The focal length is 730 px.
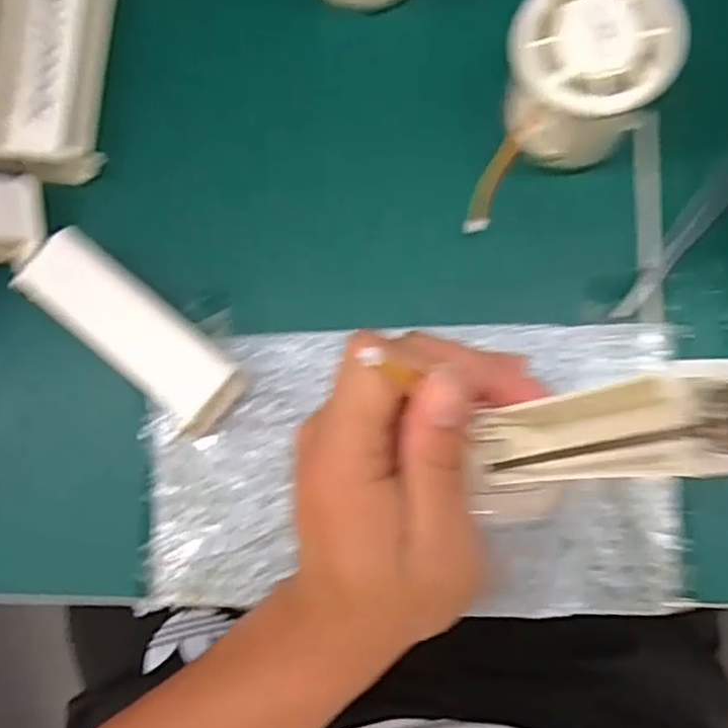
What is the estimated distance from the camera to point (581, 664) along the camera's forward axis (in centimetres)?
60.8

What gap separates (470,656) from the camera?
62.2 cm

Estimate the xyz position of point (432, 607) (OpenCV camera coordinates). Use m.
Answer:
(0.023, 0.082, 0.241)

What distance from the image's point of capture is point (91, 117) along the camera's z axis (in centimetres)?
34.4

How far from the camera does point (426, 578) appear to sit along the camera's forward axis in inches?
9.04

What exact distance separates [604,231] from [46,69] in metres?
0.26

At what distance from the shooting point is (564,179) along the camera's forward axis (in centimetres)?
33.6

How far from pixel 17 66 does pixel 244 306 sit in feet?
0.47

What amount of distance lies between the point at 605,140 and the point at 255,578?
240 mm

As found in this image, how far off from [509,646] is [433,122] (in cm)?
46.0

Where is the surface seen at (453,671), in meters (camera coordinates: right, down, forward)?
(0.078, 0.268, 0.620)

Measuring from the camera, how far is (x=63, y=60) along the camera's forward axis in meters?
0.33

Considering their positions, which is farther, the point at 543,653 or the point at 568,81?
the point at 543,653

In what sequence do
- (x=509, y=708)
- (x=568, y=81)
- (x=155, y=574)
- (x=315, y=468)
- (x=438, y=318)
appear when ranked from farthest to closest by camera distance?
(x=509, y=708)
(x=438, y=318)
(x=155, y=574)
(x=568, y=81)
(x=315, y=468)

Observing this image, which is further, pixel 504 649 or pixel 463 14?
pixel 504 649

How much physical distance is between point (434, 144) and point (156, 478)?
0.20m

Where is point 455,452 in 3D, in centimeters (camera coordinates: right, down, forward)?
(3.0, 2.9, 23.6)

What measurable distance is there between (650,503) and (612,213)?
0.423 feet

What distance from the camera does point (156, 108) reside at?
0.35 m

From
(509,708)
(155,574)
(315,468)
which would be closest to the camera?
(315,468)

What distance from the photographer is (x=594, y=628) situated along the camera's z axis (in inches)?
24.09

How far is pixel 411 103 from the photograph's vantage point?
1.162 ft

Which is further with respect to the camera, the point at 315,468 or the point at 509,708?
the point at 509,708
